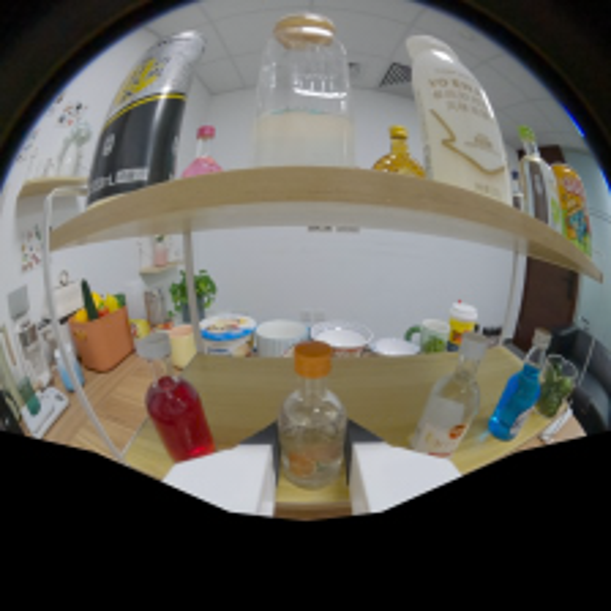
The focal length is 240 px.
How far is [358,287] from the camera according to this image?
197.2cm

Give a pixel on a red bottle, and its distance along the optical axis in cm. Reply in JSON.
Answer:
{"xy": [181, 415], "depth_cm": 11.5}

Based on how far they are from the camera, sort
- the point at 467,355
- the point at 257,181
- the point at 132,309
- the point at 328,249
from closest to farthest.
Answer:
the point at 257,181
the point at 467,355
the point at 132,309
the point at 328,249

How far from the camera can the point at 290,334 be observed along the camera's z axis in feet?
1.826

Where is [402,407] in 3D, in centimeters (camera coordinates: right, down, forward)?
(9.2, 9.6, 19.9)

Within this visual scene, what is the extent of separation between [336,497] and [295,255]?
6.103 feet

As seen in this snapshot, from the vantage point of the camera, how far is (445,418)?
4.58 inches

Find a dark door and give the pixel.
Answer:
[552,301]

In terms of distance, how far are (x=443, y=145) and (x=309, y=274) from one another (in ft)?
6.133

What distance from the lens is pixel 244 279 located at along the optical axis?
6.388 ft

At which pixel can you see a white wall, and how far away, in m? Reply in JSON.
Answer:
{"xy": [410, 279], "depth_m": 1.946}

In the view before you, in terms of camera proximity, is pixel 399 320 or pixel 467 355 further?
pixel 399 320

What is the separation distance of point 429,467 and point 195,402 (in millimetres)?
128

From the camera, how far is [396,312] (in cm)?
203.5

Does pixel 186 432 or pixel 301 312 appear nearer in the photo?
pixel 186 432

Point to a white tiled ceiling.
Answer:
(375, 55)

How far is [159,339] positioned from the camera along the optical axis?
0.112 meters

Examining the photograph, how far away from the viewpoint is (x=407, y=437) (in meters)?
0.160

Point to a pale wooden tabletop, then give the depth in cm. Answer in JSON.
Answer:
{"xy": [252, 388], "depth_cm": 23.2}

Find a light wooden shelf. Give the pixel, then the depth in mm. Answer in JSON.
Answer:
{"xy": [315, 192], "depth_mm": 62}

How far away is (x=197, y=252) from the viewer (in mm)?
1865

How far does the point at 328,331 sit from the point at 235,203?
0.523 m

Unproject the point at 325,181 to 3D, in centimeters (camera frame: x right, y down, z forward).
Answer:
(0.6, -3.5, 6.1)
